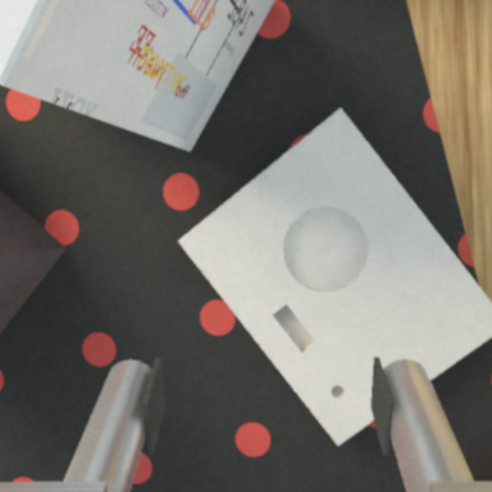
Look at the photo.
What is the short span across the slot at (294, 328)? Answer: 6 millimetres
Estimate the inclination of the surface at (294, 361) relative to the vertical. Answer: 90 deg
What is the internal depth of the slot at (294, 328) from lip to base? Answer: 7 millimetres
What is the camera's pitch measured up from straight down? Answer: 9 deg
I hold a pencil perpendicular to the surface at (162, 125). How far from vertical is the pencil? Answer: 90 deg
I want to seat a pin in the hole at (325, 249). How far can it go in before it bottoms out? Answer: 4 millimetres
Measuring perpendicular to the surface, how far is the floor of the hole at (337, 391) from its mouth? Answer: 4 millimetres
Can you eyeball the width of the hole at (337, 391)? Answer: 4 millimetres
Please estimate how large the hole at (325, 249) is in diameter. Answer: 29 millimetres
